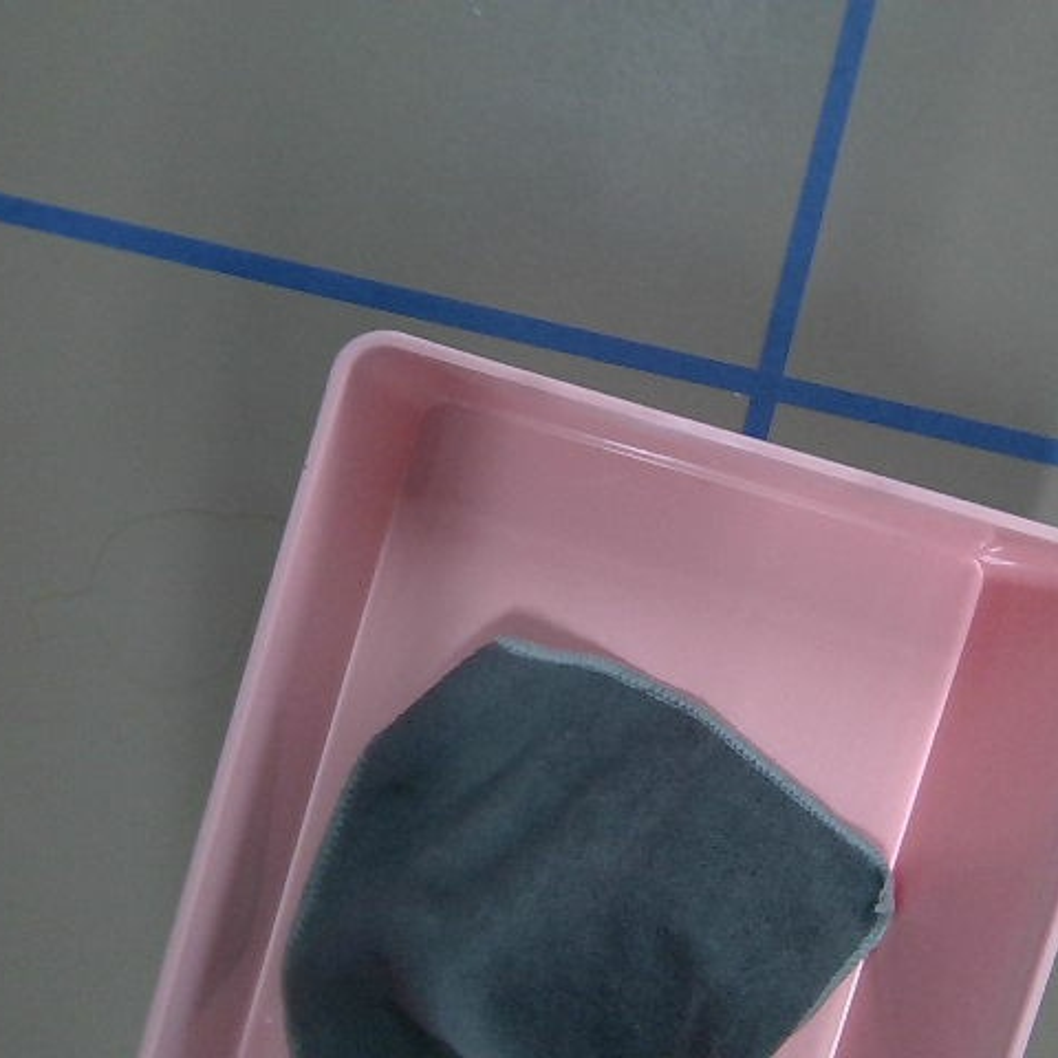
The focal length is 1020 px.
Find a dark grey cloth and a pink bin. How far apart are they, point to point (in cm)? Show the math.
Dark grey cloth: at (567, 869), depth ≈ 36.9 cm
Pink bin: at (935, 655), depth ≈ 38.7 cm
Gap in the image plane ≈ 15.8 cm
Depth gap = 38.7 − 36.9 = 1.8 cm
Total distance = √(gap in the image plane² + depth gap²) = √(15.8² + 1.8²) = 15.9 cm
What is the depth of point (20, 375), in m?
0.375
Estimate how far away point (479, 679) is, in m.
0.379
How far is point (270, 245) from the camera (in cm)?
37.4
